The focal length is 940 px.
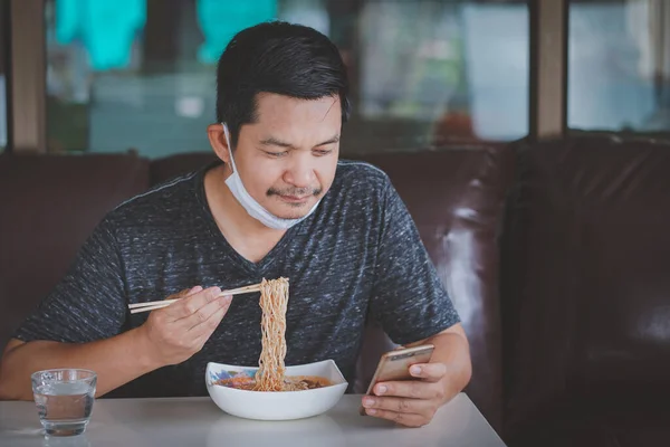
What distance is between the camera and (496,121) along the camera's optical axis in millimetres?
3879

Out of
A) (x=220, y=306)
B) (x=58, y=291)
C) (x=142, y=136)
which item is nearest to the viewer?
(x=220, y=306)

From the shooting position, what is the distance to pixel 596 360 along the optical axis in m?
2.38

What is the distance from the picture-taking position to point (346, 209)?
218cm

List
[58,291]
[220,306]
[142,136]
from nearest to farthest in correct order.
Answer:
1. [220,306]
2. [58,291]
3. [142,136]

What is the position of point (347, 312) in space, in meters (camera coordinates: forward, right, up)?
(2.13, 0.03, -0.20)

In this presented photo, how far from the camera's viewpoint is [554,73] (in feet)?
9.98

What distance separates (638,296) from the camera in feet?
7.81

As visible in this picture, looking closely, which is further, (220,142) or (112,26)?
(112,26)

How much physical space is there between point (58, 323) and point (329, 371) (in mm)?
592

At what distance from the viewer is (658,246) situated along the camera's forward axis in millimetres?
2414

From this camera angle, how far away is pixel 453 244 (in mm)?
2562

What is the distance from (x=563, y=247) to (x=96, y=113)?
2.12 meters

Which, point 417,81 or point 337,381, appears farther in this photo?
point 417,81

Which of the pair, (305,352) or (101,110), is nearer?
(305,352)

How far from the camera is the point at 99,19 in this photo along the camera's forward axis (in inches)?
152

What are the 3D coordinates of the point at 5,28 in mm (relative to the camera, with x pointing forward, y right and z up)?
(3062, -1079, 637)

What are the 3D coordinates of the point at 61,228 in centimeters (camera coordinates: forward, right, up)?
(254, -74, -1)

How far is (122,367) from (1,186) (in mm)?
1022

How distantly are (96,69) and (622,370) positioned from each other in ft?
8.11

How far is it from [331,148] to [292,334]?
1.55 feet

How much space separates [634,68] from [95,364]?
9.53ft

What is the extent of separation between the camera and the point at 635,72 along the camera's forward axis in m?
3.94
